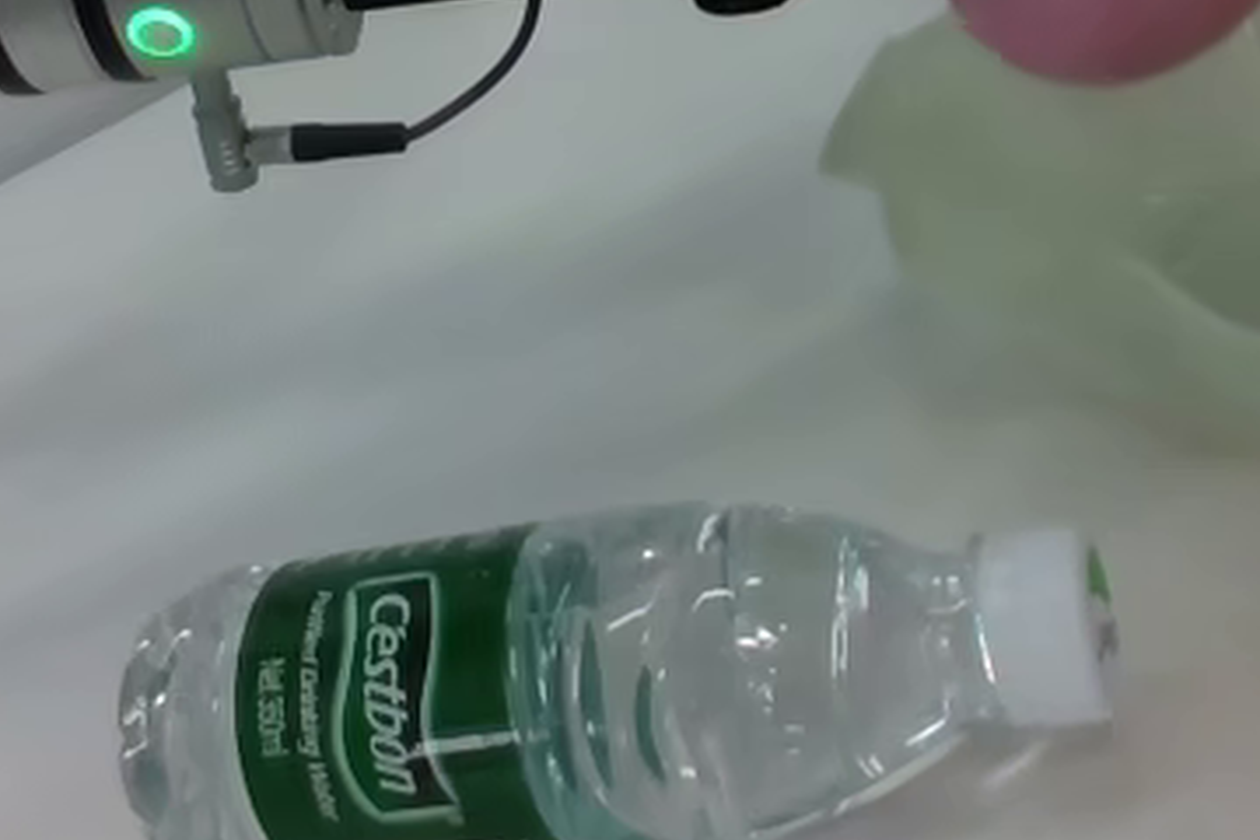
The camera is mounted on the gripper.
Relative to the cap at (1037, 579), is steering to the right a move away from or toward it? -> toward
To get the cap at (1037, 579) sliding toward the bottle at (673, 677), which side of it do I hit, right or left, camera view? -> right
If both were equally far from the lens, would the cap at (1037, 579) block more of the view behind it than the bottle at (673, 677)? -> no
Which would take less wrapping paper to cover completely, the bottle at (673, 677) or the cap at (1037, 579)? -> the cap
